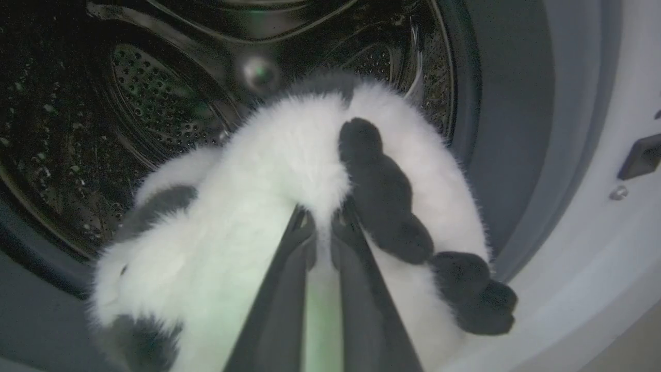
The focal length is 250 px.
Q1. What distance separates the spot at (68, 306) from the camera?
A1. 160 mm

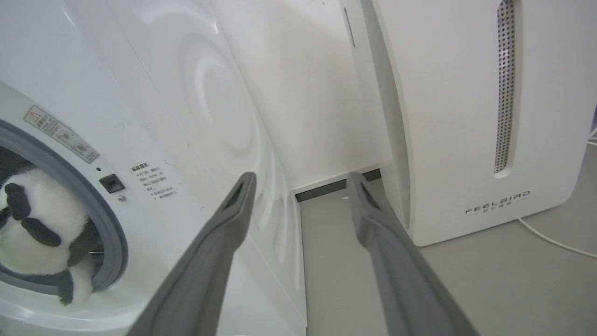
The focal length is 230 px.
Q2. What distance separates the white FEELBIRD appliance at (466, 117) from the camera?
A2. 386 mm

